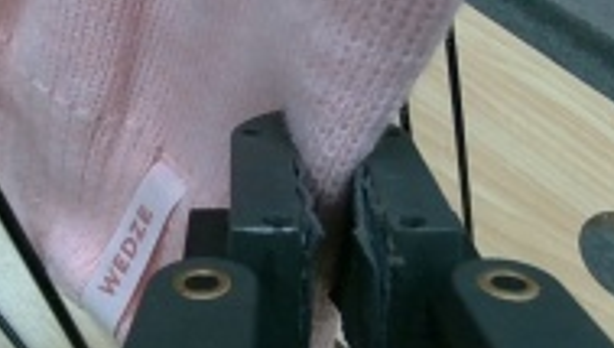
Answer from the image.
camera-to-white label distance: 0.168 m
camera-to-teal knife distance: teal knife not visible
